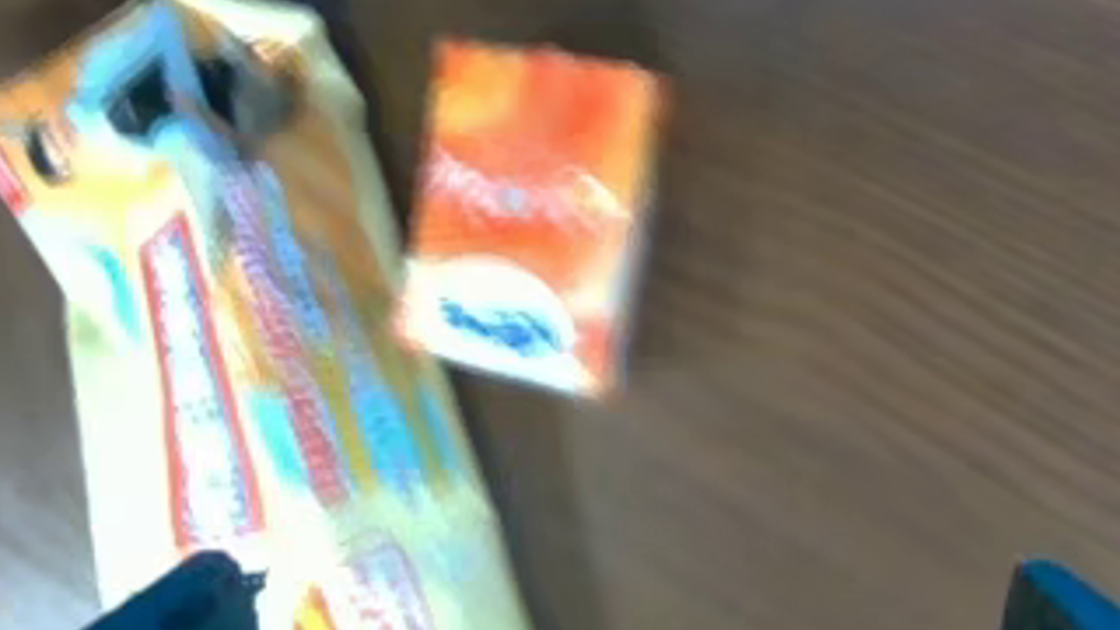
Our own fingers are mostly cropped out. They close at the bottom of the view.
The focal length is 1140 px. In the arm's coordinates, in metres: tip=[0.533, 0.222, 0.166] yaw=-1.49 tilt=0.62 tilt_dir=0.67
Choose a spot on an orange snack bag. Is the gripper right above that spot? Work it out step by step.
Orange snack bag: pixel (533, 197)
Where the gripper would land: (906, 414)
Error right in the image ≈ -0.078 m
Error up in the image ≈ 0.047 m
Image right, in the arm's axes = (cos(yaw), sin(yaw)) = (cos(-1.49), sin(-1.49)) = (0.081, -0.997)
Image up, in the arm's axes = (-sin(yaw), cos(yaw)) = (0.997, 0.081)
Move = error right × image right + error up × image up = -0.078 × (0.081, -0.997) + 0.047 × (0.997, 0.081) = (0.041, 0.082) m
Goal = tip + move = (0.533, 0.222) + (0.041, 0.082) = (0.574, 0.304) m
Length of the move = √(0.041² + 0.082²) = 0.092 m
Lined up (within 0.02 m)? 0.092 ≥ 0.02, so no
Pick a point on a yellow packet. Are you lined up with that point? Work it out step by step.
Yellow packet: pixel (176, 155)
Where the gripper would land: (906, 414)
Error right in the image ≈ -0.171 m
Error up in the image ≈ 0.059 m
Image right, in the arm's axes = (cos(yaw), sin(yaw)) = (cos(-1.49), sin(-1.49)) = (0.081, -0.997)
Image up, in the arm's axes = (-sin(yaw), cos(yaw)) = (0.997, 0.081)
Move = error right × image right + error up × image up = -0.171 × (0.081, -0.997) + 0.059 × (0.997, 0.081) = (0.045, 0.175) m
Goal = tip + move = (0.533, 0.222) + (0.045, 0.175) = (0.578, 0.397) m
Length of the move = √(0.045² + 0.175²) = 0.181 m
Lined up (within 0.02 m)? 0.181 ≥ 0.02, so no
